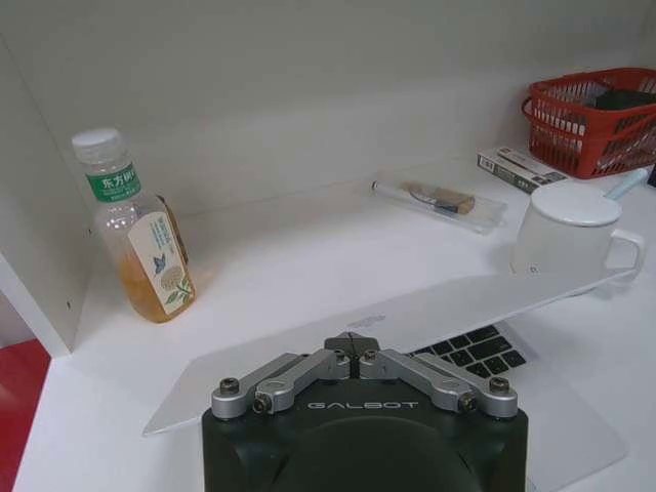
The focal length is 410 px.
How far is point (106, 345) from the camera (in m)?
0.42
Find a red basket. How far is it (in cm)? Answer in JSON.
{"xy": [595, 123], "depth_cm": 57.4}
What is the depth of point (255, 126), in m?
0.59
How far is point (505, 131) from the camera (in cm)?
73.3
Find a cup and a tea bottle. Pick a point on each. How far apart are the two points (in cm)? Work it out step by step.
Cup: pixel (569, 241), depth ≈ 39.8 cm
Tea bottle: pixel (134, 241), depth ≈ 38.0 cm
Offset in the image plane ≈ 42.1 cm
Depth offset = 39.8 − 38.0 = 1.8 cm
Total distance = √(offset in the image plane² + depth offset²) = √(42.1² + 1.8²) = 42.1 cm
